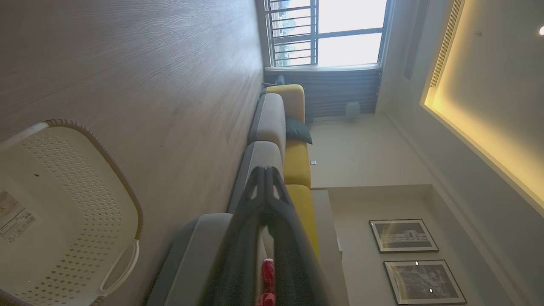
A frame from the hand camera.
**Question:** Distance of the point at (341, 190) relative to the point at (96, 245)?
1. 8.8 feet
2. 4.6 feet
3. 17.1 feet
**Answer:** 1.

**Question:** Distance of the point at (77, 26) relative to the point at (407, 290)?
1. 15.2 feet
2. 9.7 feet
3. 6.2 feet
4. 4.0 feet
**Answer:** 2.

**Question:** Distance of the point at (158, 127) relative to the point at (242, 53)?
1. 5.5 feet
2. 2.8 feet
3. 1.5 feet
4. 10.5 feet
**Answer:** 1.

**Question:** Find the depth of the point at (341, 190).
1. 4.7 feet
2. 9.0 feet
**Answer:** 2.

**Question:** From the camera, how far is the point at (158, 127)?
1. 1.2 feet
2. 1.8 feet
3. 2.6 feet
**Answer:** 3.

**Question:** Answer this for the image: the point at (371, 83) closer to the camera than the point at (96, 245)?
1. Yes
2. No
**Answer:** 2.

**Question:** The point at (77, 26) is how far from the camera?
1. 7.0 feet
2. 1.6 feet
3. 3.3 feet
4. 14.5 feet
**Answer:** 2.

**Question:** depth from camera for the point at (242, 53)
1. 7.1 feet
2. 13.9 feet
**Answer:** 1.

